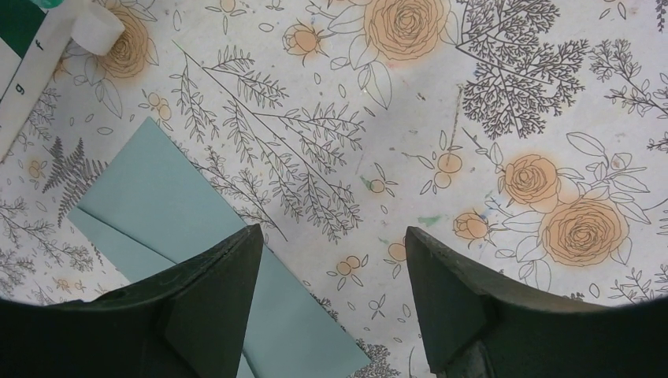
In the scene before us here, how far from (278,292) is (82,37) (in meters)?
0.198

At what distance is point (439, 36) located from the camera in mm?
170

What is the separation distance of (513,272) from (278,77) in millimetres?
176

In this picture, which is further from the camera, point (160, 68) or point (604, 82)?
point (160, 68)

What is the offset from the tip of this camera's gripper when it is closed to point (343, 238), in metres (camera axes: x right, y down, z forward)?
(0.007, 0.010, 0.062)

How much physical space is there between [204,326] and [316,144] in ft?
0.425

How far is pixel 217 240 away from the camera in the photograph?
0.230 meters

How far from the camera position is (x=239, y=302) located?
0.118 metres

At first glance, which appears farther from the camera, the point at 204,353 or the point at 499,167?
the point at 499,167

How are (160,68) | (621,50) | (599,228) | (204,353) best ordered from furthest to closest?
(160,68), (599,228), (621,50), (204,353)

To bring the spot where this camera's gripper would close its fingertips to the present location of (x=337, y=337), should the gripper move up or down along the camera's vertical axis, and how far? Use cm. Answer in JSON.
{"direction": "down", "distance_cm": 8.1}

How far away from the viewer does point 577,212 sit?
179 millimetres

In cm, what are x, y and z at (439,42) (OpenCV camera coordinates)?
(5.3, -7.6, 17.1)

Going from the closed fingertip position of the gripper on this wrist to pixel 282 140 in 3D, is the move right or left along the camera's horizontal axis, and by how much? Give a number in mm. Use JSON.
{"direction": "left", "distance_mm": 29}

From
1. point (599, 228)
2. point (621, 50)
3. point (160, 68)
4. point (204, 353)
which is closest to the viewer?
point (204, 353)

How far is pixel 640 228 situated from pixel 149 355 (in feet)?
0.737

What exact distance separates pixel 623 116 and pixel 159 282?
20.9cm

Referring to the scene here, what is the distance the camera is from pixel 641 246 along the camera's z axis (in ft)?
0.582

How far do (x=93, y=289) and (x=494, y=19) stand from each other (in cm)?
33.3

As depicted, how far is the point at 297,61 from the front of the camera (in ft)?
0.613

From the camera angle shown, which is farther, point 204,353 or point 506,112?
point 506,112

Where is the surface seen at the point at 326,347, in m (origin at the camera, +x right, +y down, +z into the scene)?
(-0.006, 0.108, 0.236)

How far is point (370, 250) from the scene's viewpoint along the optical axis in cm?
21.0

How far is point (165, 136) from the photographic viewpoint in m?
0.217

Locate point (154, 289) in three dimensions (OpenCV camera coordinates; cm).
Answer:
(-4.2, 2.3, 7.8)

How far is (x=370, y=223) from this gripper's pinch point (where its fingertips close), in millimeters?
60

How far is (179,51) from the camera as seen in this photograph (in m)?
0.200
